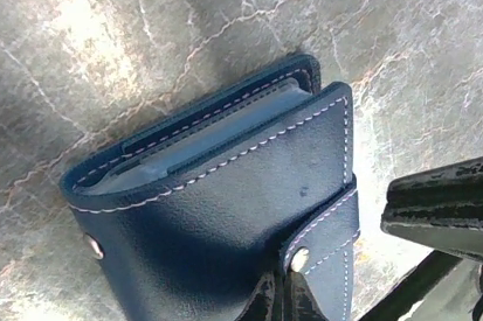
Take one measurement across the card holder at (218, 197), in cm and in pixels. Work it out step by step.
Real span ≈ 7.6 cm
Edge pixels: (112, 290), (353, 174)
Span in pixels = √((353 − 112)² + (290 − 174)²) = 267 px
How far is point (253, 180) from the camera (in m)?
0.128
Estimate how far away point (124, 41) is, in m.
0.105
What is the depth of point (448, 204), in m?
0.108
